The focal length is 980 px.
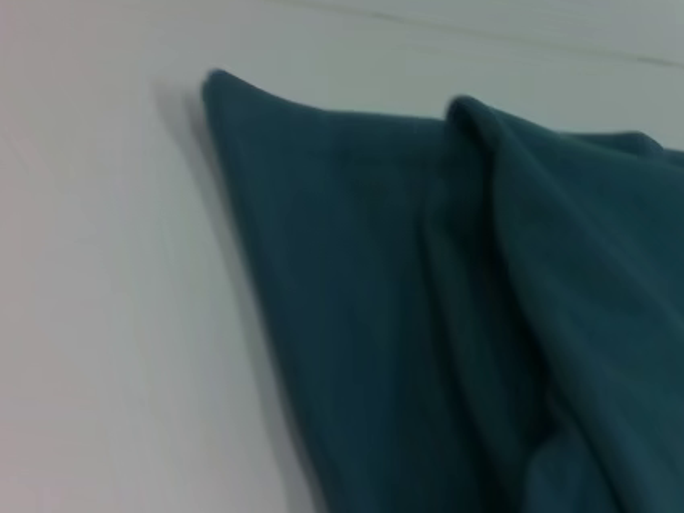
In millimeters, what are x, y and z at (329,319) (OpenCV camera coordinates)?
(-4, 17, 268)

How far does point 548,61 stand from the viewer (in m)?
0.428

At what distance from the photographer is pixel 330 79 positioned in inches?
14.00

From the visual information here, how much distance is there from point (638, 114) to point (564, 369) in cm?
21.9

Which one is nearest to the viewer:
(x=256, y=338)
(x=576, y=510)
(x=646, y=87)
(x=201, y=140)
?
(x=576, y=510)

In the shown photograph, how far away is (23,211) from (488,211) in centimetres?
13.1

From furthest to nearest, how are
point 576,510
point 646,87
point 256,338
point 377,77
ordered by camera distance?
point 646,87
point 377,77
point 256,338
point 576,510

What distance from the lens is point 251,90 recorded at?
313 mm

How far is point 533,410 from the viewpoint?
25.3 cm

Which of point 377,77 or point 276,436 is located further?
point 377,77

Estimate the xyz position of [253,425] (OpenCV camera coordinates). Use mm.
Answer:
(-22, 41, 241)

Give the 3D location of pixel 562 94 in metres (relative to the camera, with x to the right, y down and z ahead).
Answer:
(0.093, -0.069, 0.412)

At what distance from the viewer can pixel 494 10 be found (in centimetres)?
44.2

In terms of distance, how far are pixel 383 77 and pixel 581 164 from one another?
9.5 cm

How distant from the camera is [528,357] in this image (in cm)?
26.4

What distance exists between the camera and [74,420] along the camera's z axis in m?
0.225

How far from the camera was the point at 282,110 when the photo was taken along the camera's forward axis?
315mm

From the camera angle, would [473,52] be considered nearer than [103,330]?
No

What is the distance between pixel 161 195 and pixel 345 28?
0.133 metres

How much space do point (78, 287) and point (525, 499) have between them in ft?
0.399

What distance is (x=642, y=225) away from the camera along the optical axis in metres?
0.303

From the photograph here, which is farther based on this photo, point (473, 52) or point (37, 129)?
point (473, 52)

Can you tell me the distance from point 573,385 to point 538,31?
249 millimetres
